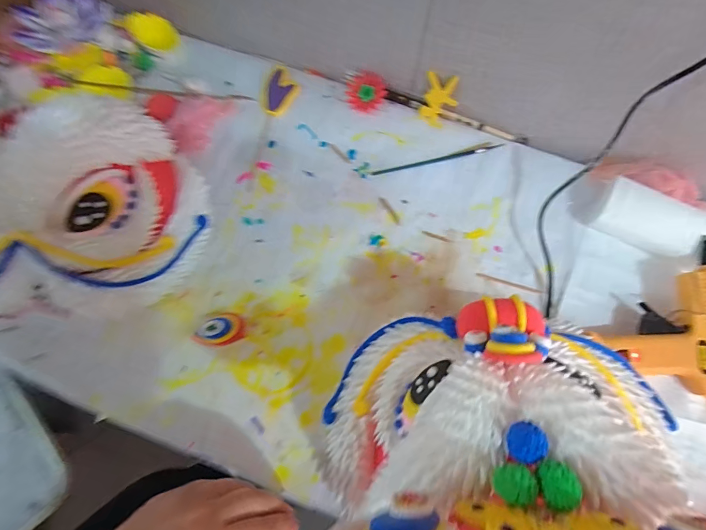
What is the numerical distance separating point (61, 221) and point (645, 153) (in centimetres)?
54.9

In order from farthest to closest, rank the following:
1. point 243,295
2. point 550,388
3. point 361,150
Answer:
1. point 361,150
2. point 243,295
3. point 550,388

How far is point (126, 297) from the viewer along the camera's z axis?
0.32m

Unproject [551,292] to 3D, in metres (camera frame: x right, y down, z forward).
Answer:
(0.194, 0.027, 0.374)

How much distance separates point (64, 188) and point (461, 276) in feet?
1.11

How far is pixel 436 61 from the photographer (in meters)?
0.42

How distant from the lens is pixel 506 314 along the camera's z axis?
245 millimetres

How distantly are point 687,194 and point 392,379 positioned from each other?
378mm

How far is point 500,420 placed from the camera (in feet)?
0.64

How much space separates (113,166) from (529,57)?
15.60 inches

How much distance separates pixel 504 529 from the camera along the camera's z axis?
0.496ft

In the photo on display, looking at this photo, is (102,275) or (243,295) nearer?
(102,275)

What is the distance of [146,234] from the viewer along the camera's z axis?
0.32 m

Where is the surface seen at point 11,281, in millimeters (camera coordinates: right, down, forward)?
(-263, 13, 294)

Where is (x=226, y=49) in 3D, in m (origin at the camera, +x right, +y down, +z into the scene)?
(-0.167, -0.285, 0.505)

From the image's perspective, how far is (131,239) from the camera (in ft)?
1.02

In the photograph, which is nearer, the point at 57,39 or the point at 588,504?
the point at 588,504

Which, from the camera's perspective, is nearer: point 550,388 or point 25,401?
point 550,388

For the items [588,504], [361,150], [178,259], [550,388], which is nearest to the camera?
[588,504]

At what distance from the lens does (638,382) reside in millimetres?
277

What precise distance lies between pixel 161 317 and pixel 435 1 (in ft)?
1.29

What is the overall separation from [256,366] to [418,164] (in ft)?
0.93

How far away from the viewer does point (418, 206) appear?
41.8 centimetres
